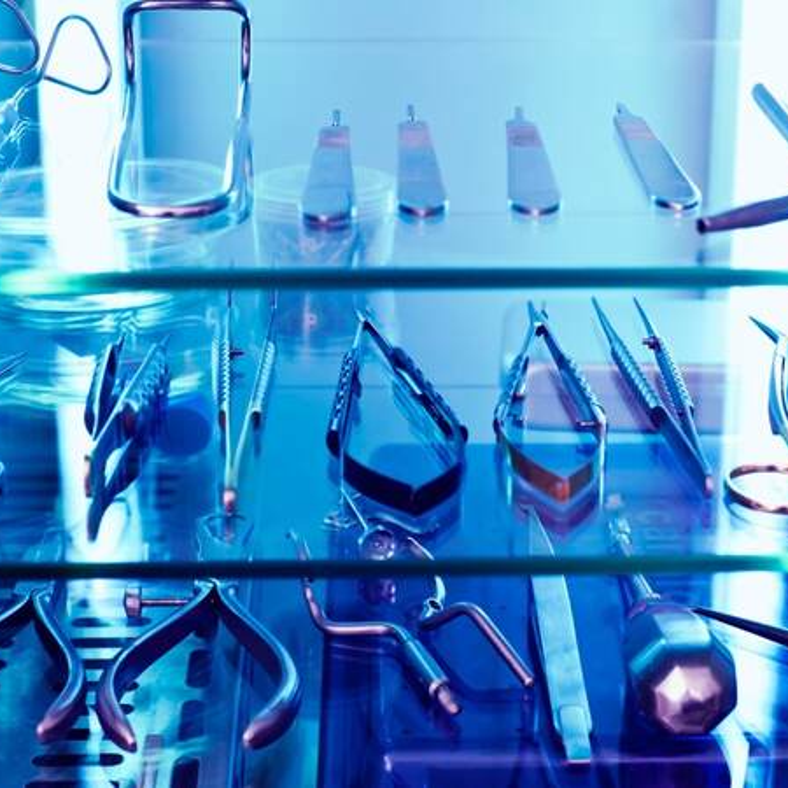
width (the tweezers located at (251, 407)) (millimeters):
16
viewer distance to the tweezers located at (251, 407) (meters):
0.741
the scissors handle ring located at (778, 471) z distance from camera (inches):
28.5
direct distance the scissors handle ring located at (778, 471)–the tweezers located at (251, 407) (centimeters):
16.5
